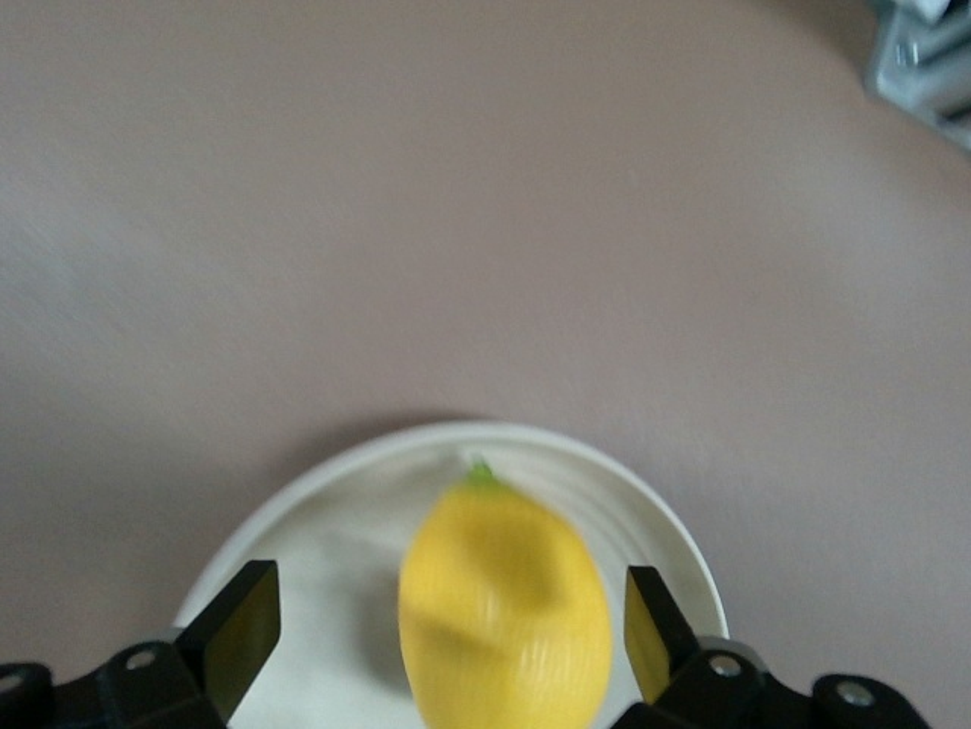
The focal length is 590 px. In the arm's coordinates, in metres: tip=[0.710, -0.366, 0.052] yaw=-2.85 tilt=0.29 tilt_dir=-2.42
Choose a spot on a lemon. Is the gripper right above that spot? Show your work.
Lemon: at (504, 615)
Spot straight below the gripper: (453, 593)
Error right in the picture ≈ 0.012 m
Error up in the picture ≈ -0.004 m
Picture right, in the arm's axes = (cos(yaw), sin(yaw)) = (cos(-2.85), sin(-2.85)) = (-0.958, -0.287)
Picture up, in the arm's axes = (-sin(yaw), cos(yaw)) = (0.287, -0.958)
Move = error right × picture right + error up × picture up = 0.012 × (-0.958, -0.287) + (-0.004) × (0.287, -0.958) = (-0.013, 0.000) m
Target = tip + move = (0.710, -0.366) + (-0.013, 0.000) = (0.697, -0.366) m
Distance to move = √((-0.013)² + 0.000²) = 0.013 m
Lined up (within 0.02 m)? 0.013 < 0.02, so yes
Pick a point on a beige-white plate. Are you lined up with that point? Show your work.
Beige-white plate: at (339, 527)
Spot straight below the gripper: (453, 593)
Error right in the picture ≈ -0.030 m
Error up in the picture ≈ 0.012 m
Picture right, in the arm's axes = (cos(yaw), sin(yaw)) = (cos(-2.85), sin(-2.85)) = (-0.958, -0.287)
Picture up, in the arm's axes = (-sin(yaw), cos(yaw)) = (0.287, -0.958)
Move = error right × picture right + error up × picture up = -0.030 × (-0.958, -0.287) + 0.012 × (0.287, -0.958) = (0.032, -0.003) m
Target = tip + move = (0.710, -0.366) + (0.032, -0.003) = (0.742, -0.369) m
Distance to move = √(0.032² + (-0.003)²) = 0.032 m
Lined up (within 0.02 m)? 0.032 ≥ 0.02, so no
